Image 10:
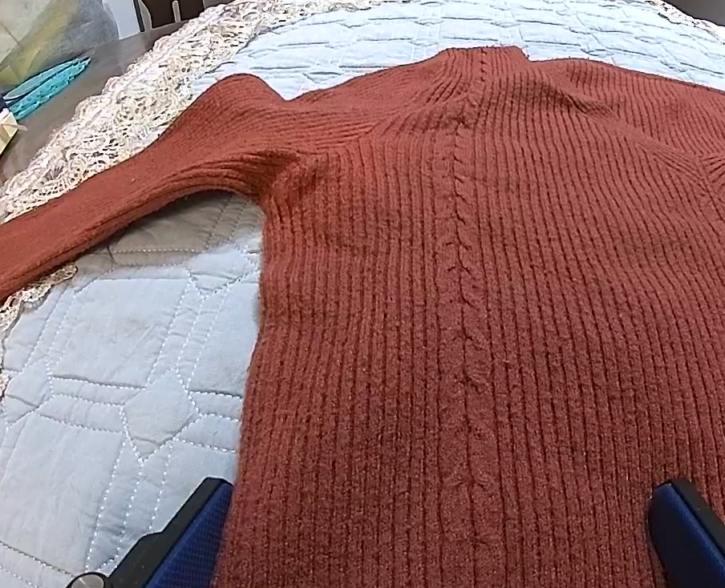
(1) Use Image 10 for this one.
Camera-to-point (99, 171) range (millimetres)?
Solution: 252 mm
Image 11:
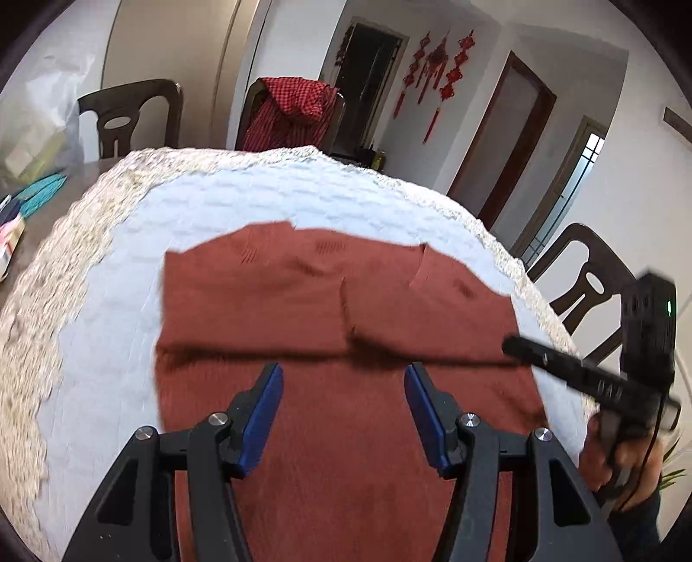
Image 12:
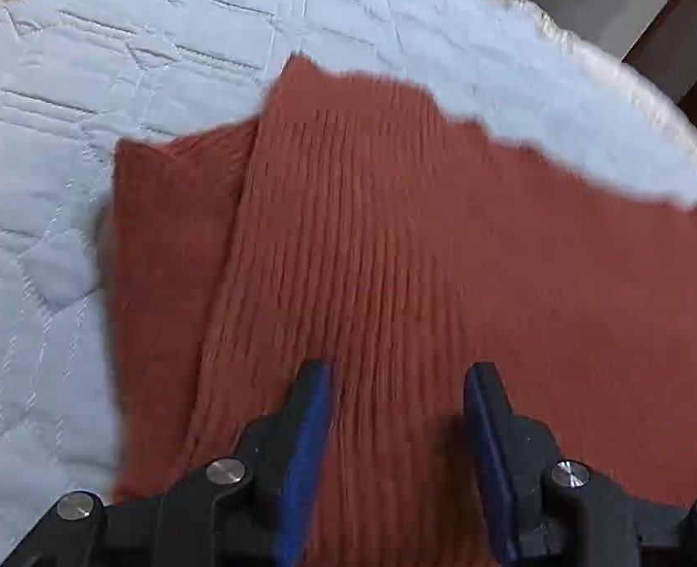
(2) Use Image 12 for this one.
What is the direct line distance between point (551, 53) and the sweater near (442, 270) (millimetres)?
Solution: 352 mm
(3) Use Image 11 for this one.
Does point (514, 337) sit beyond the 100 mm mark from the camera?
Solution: yes
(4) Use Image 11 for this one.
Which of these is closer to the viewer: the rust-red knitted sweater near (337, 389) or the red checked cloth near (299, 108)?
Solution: the rust-red knitted sweater
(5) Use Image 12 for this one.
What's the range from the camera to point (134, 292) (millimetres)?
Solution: 120 mm
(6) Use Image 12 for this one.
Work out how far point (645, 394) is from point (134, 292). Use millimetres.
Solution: 173 mm
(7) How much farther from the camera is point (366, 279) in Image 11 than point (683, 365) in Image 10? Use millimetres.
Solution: 149 mm
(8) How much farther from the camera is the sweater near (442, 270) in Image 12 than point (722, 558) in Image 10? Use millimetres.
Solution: 96 mm
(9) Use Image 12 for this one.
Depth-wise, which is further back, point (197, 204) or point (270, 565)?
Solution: point (197, 204)
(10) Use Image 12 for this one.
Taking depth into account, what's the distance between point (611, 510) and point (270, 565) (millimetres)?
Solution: 53 mm
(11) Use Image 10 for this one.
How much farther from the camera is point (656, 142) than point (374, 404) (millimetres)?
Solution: 81 mm
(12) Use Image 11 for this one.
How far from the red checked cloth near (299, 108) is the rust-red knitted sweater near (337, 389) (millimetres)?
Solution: 906 mm
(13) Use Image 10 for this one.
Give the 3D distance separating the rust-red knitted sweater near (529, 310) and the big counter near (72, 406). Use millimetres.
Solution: 143 mm
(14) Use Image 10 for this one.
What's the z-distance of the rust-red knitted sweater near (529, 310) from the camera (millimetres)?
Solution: 130 mm
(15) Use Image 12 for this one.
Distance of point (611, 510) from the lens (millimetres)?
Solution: 66 mm
